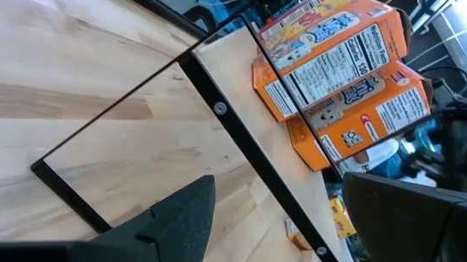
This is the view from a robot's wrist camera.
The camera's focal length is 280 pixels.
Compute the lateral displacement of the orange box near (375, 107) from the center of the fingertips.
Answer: Right: 91 millimetres.
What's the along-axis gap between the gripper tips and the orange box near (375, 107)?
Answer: Roughly 125 millimetres.
